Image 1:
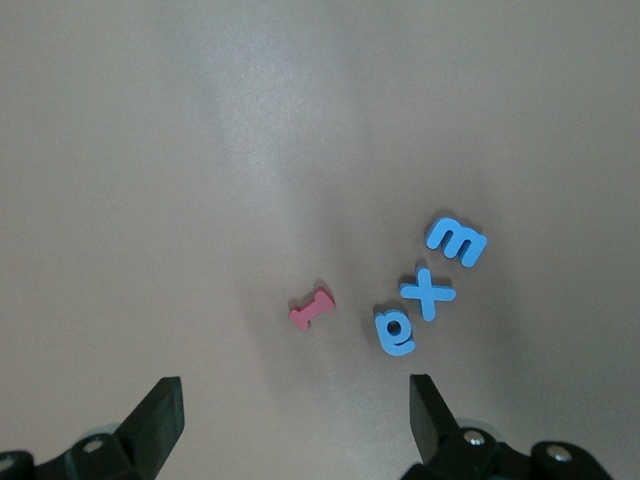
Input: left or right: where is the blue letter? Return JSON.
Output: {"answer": "right"}
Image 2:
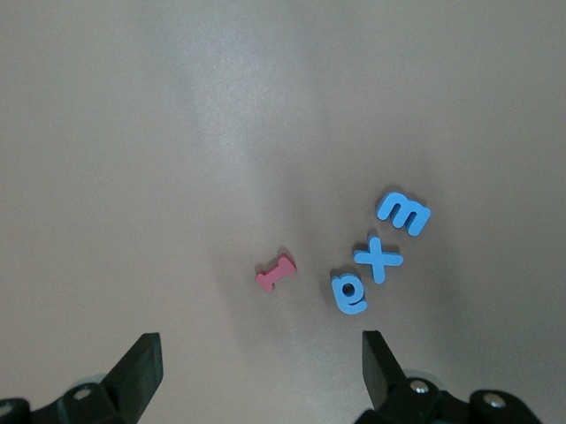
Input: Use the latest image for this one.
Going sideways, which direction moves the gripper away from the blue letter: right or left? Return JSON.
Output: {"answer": "left"}
